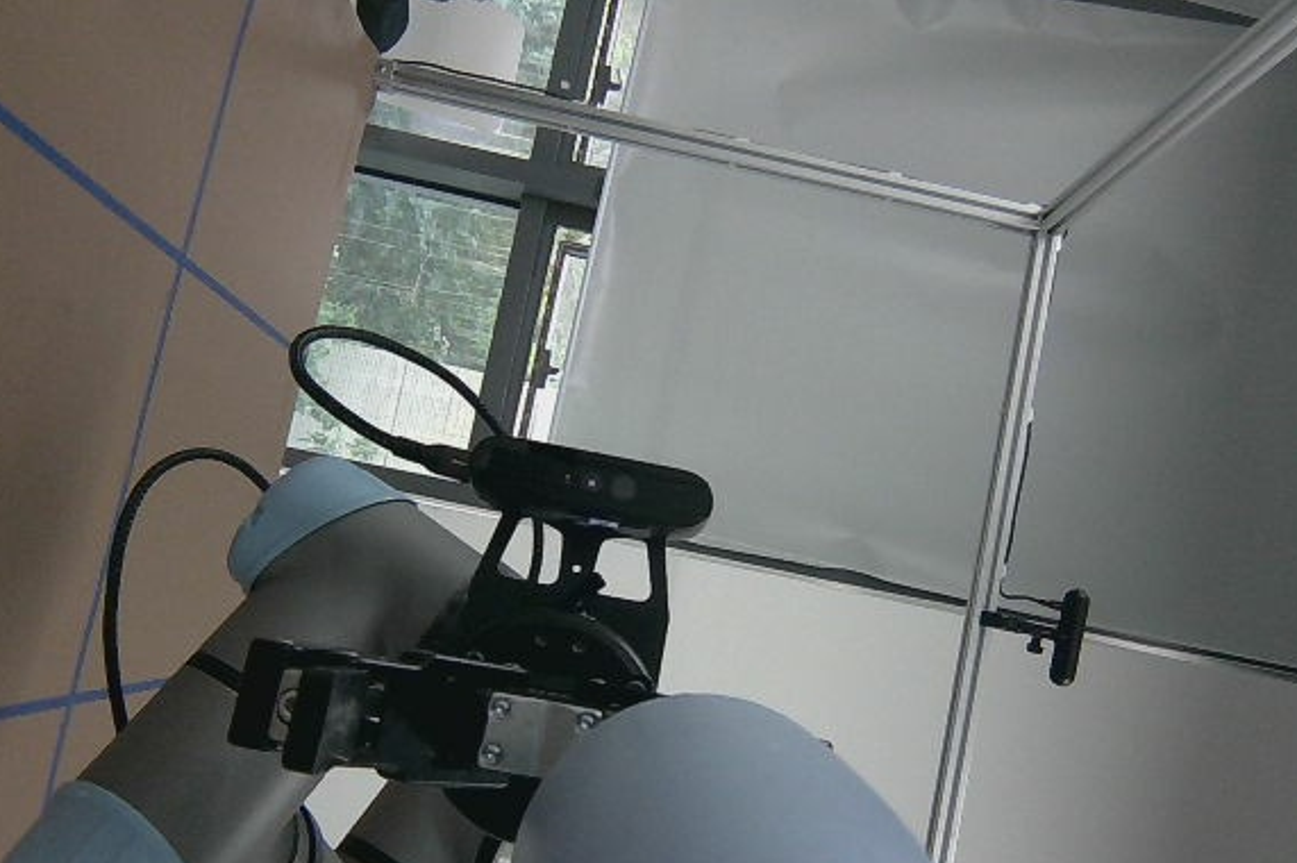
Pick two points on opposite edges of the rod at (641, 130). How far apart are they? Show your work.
Physical span ≈ 89.3 cm
Opposite edges: (376, 70), (1038, 222)
Apparent span = √((1038 − 376)² + (222 − 70)²) = 679 px
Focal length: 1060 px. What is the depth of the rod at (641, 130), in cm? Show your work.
Distance = focal length × physical span / apparent span = 1060 × 89.3 / 679 = 139.4 cm
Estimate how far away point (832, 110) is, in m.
2.890
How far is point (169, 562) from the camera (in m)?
1.055
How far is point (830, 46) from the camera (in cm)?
289.6
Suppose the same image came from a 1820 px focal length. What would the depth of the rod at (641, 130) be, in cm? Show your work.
Distance = focal length × physical span / apparent span = 1820 × 89.3 / 679 = 239.4 cm
